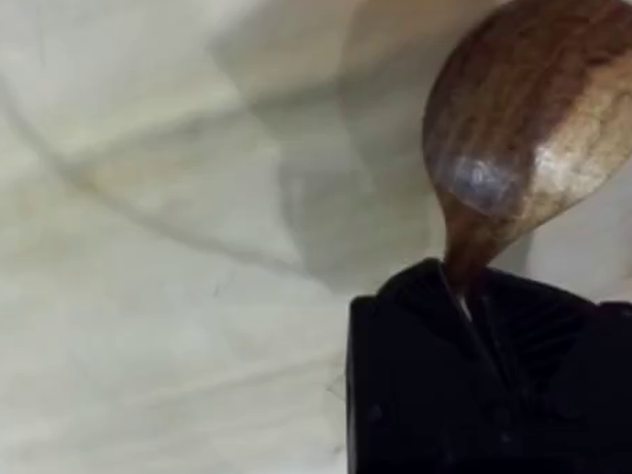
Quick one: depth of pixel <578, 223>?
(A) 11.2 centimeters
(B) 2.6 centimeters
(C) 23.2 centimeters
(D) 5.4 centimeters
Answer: C
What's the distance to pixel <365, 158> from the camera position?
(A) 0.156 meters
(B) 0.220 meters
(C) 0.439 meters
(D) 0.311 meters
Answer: B
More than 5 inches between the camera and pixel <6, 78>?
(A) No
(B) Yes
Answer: B
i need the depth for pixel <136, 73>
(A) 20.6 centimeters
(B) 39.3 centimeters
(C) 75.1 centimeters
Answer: A
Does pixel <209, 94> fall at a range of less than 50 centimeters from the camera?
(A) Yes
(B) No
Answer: A
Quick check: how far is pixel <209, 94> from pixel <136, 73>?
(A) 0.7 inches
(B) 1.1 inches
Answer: B
